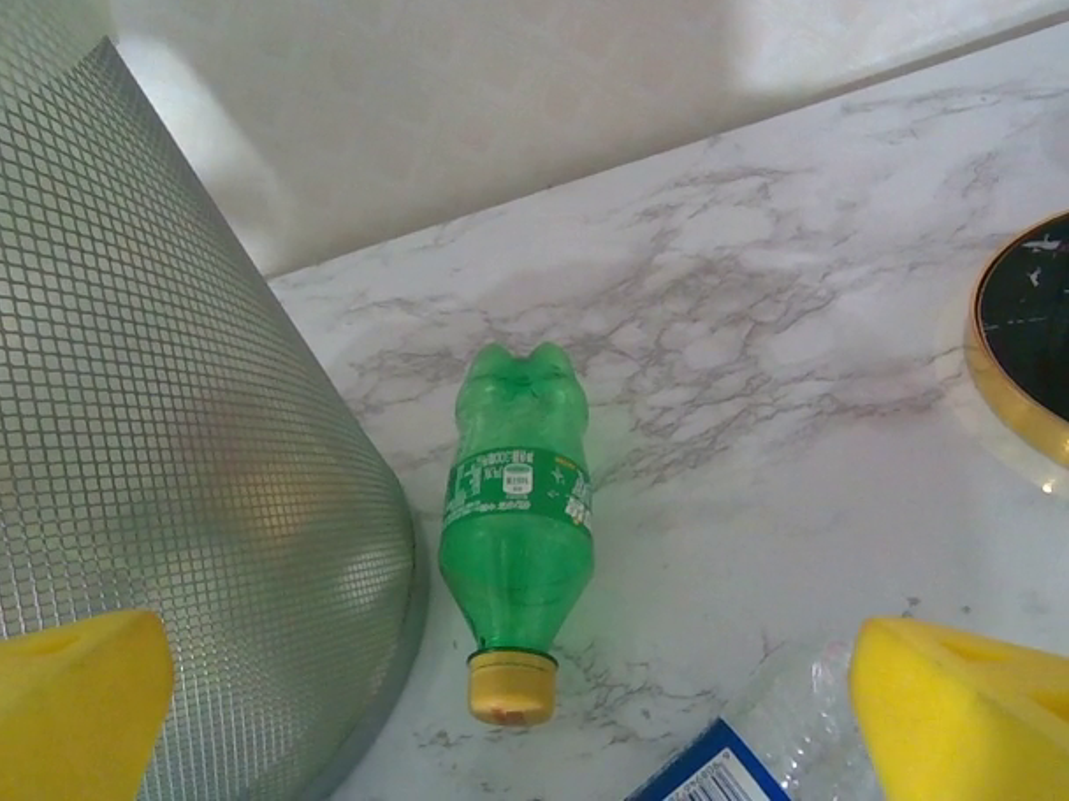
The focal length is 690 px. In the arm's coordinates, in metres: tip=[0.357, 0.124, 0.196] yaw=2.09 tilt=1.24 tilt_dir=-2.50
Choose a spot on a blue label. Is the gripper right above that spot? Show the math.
Blue label: at (719, 766)
Where the gripper would land: below the picture
Gap right in the picture: about 0.015 m
Gap up in the picture: about 0.019 m
Picture right, in the arm's axes = (cos(yaw), sin(yaw)) = (cos(2.09), sin(2.09)) = (-0.496, 0.868)
Picture up, in the arm's axes = (-sin(yaw), cos(yaw)) = (-0.868, -0.496)
Move = gap right * picture right + gap up * picture up = 0.015 * (-0.496, 0.868) + 0.019 * (-0.868, -0.496) = (-0.024, 0.004) m
New position = tip + move = (0.357, 0.124) + (-0.024, 0.004) = (0.333, 0.128) m
Length of the move = sqrt((-0.024)^2 + 0.004^2) = 0.024 m
Lined up (within 0.02 m)? 0.024 >= 0.02, so no
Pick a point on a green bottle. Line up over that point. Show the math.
Green bottle: at (516, 541)
Where the gripper would land: below the picture
Gap right in the picture: about -0.042 m
Gap up in the picture: about 0.099 m
Picture right, in the arm's axes = (cos(yaw), sin(yaw)) = (cos(2.09), sin(2.09)) = (-0.496, 0.868)
Picture up, in the arm's axes = (-sin(yaw), cos(yaw)) = (-0.868, -0.496)
Move = gap right * picture right + gap up * picture up = -0.042 * (-0.496, 0.868) + 0.099 * (-0.868, -0.496) = (-0.065, -0.086) m
New position = tip + move = (0.357, 0.124) + (-0.065, -0.086) = (0.292, 0.038) m
Length of the move = sqrt((-0.065)^2 + (-0.086)^2) = 0.108 m
Lined up before moving (within 0.02 m)? 0.108 >= 0.02, so no
